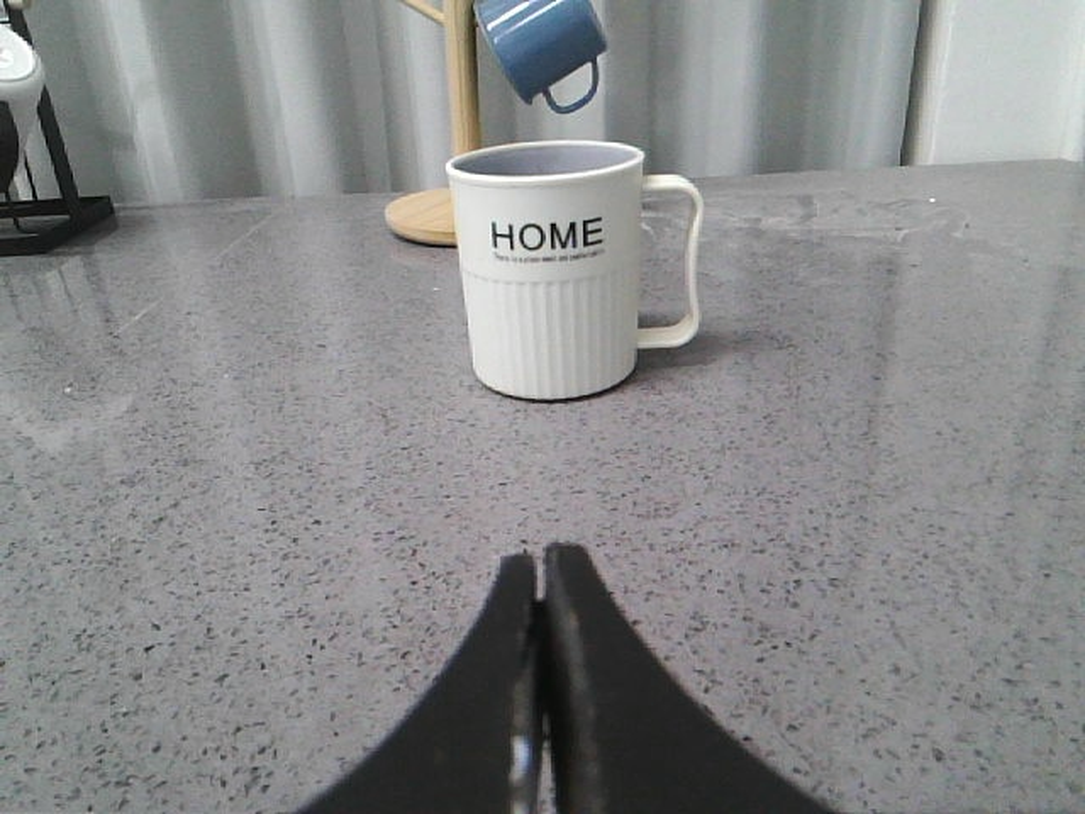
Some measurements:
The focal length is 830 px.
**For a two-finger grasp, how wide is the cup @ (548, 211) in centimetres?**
10.2cm

